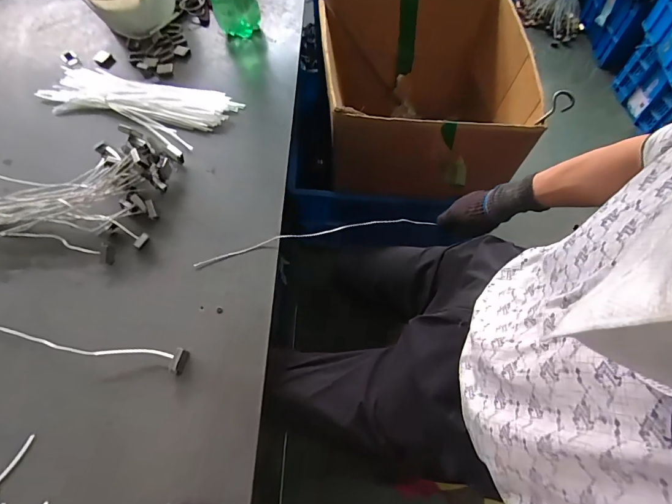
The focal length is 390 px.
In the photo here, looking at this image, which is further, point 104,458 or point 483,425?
point 104,458

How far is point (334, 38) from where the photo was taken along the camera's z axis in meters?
1.087

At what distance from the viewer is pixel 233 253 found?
0.720 m

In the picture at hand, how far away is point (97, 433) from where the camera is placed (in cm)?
61.2

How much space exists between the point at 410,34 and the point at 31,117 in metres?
1.016

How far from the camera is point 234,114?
0.851 meters

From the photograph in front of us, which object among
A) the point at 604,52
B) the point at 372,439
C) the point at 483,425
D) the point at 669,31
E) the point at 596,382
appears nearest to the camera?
the point at 596,382

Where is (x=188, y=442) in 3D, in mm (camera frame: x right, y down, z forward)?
(-209, 270, 583)

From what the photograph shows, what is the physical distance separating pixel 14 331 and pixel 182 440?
0.347 meters

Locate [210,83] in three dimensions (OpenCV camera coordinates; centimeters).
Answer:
(-29.3, -39.8, 91.9)

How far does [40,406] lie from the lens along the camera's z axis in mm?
631

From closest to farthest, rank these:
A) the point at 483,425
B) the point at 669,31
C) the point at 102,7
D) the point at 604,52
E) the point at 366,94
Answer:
1. the point at 483,425
2. the point at 102,7
3. the point at 366,94
4. the point at 669,31
5. the point at 604,52

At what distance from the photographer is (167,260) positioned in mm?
712

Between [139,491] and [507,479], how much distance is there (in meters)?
0.501

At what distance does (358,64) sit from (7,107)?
90.2cm

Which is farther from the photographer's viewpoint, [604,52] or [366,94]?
[604,52]

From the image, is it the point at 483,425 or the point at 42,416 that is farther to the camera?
the point at 42,416

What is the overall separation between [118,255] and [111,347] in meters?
0.169

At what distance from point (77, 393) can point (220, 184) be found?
41.9cm

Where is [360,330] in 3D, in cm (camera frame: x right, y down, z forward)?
(7.8, 23.8, 119.8)

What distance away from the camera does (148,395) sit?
0.626 metres

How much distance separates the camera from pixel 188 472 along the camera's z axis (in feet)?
1.843

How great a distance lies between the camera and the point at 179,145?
0.825 meters
